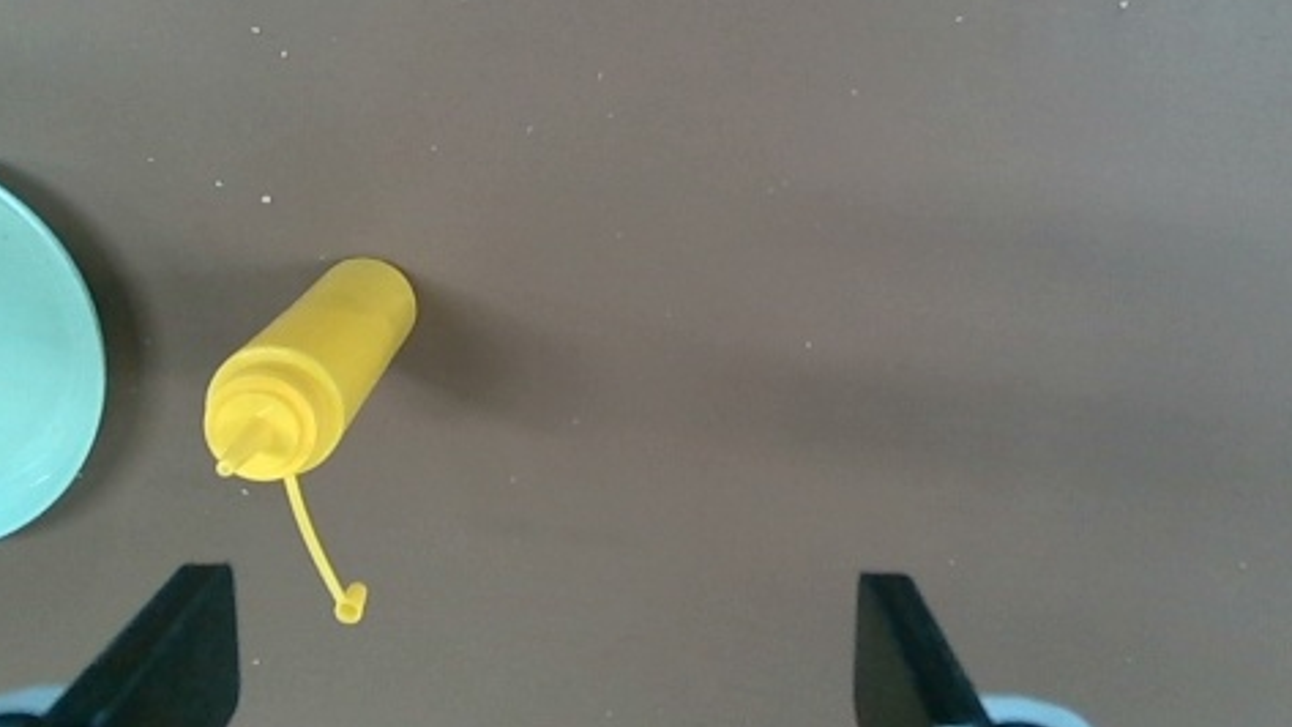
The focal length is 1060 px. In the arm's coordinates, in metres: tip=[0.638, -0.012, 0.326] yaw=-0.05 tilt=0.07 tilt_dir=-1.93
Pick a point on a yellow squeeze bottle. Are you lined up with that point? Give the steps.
Yellow squeeze bottle: pixel (288, 394)
Spot straight below the gripper: (610, 212)
Error right in the picture ≈ -0.105 m
Error up in the picture ≈ -0.035 m
Picture right, in the arm's axes = (cos(yaw), sin(yaw)) = (cos(-0.05), sin(-0.05)) = (0.999, -0.050)
Picture up, in the arm's axes = (-sin(yaw), cos(yaw)) = (0.050, 0.999)
Move = error right × picture right + error up × picture up = -0.105 × (0.999, -0.050) + (-0.035) × (0.050, 0.999) = (-0.107, -0.030) m
Goal = tip + move = (0.638, -0.012) + (-0.107, -0.030) = (0.531, -0.042) m
Distance to move = √((-0.107)² + (-0.030)²) = 0.111 m
Lined up (within 0.02 m)? 0.111 ≥ 0.02, so no
